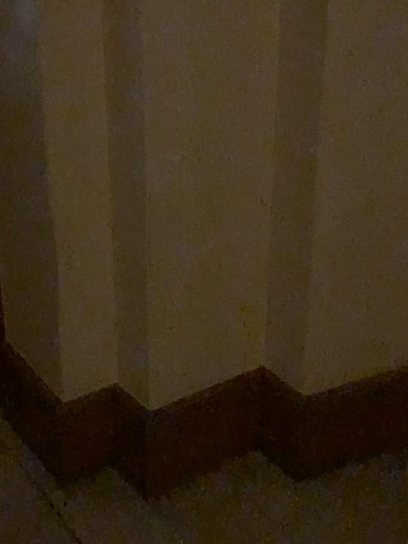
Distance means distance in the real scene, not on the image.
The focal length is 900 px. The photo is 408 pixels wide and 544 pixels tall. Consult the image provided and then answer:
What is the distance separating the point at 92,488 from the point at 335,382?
2.13ft

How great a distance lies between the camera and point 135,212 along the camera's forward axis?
6.23ft

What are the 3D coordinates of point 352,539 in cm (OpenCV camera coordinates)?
(34, 61, 208)

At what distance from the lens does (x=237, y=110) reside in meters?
1.93

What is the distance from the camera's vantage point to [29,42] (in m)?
1.85

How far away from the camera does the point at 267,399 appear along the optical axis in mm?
2291

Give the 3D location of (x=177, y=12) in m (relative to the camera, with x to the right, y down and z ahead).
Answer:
(-0.05, -0.51, 1.75)

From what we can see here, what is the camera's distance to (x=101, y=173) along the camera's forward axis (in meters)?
1.93

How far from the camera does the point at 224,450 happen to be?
2.28m

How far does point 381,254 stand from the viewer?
2113mm

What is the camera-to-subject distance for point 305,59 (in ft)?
6.09

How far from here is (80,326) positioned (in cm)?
212

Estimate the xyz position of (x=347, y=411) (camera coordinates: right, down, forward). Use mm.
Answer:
(355, 344, 2246)
